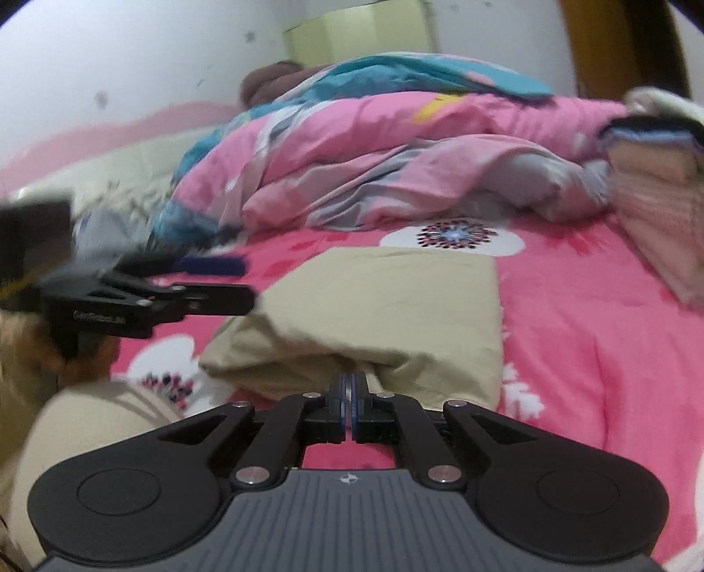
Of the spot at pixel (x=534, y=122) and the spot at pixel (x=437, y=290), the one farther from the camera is the spot at pixel (x=534, y=122).
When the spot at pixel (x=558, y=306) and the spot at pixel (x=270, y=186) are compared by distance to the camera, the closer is the spot at pixel (x=558, y=306).
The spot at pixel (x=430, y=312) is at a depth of 10.8 inches.
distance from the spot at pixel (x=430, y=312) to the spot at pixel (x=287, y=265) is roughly 13.3 inches
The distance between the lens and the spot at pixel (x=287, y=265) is 21.9 inches.
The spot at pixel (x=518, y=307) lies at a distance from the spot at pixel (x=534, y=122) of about 18.3 inches.
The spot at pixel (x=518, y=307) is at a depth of 11.9 inches.
